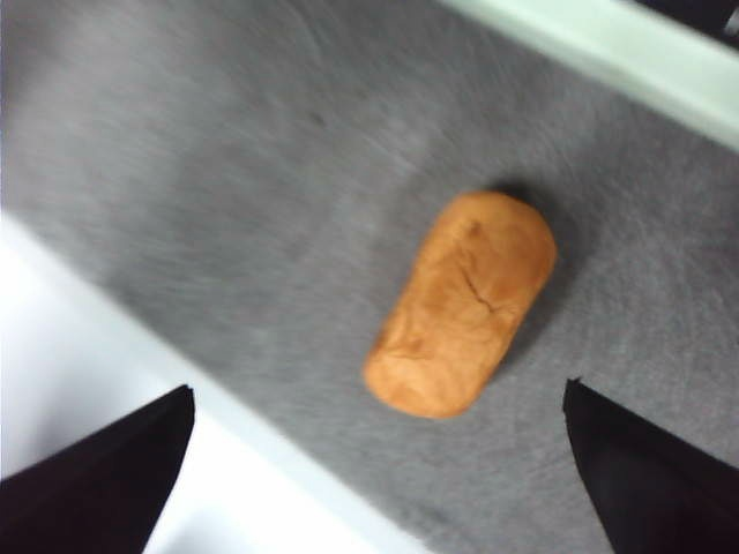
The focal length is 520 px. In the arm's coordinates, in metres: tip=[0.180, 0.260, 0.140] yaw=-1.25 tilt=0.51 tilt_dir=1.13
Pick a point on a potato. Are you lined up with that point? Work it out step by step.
Potato: at (462, 302)
Going straight down, the gripper lands at: (449, 355)
Error right in the image ≈ 0.004 m
Error up in the image ≈ 0.019 m
Image right, in the arm's axes = (cos(yaw), sin(yaw)) = (cos(-1.25), sin(-1.25)) = (0.315, -0.949)
Image up, in the arm's axes = (-sin(yaw), cos(yaw)) = (0.949, 0.315)
Move = error right × image right + error up × image up = 0.004 × (0.315, -0.949) + 0.019 × (0.949, 0.315) = (0.019, 0.002) m
Goal = tip + move = (0.180, 0.260) + (0.019, 0.002) = (0.199, 0.262) m
Distance to move = √(0.019² + 0.002²) = 0.019 m
Lined up (within 0.02 m)? 0.019 < 0.02, so yes
